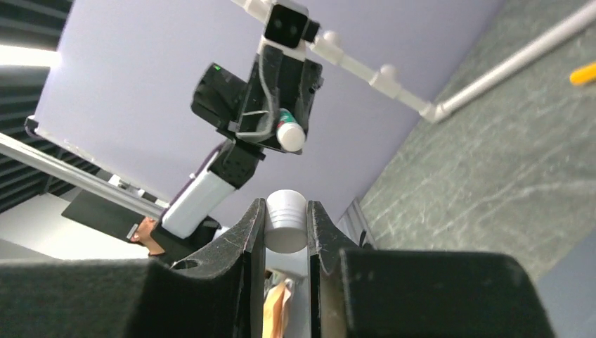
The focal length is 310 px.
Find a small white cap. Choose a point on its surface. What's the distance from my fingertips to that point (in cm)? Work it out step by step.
Where the fingertips would meet: at (291, 206), depth ≈ 14.9 cm
Small white cap: at (290, 133), depth ≈ 22.6 cm
Forward = object depth - fingertip depth = 22.6 - 14.9 = 7.7 cm
Right of the fingertips ≈ -0.4 cm
Down from the fingertips ≈ -4.4 cm
Total distance = sqrt(forward^2 + right^2 + down^2) = sqrt(7.7^2 + (-0.4)^2 + (-4.4)^2) = 8.9 cm
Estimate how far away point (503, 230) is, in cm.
42.1
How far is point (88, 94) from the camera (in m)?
0.802
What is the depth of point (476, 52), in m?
0.698
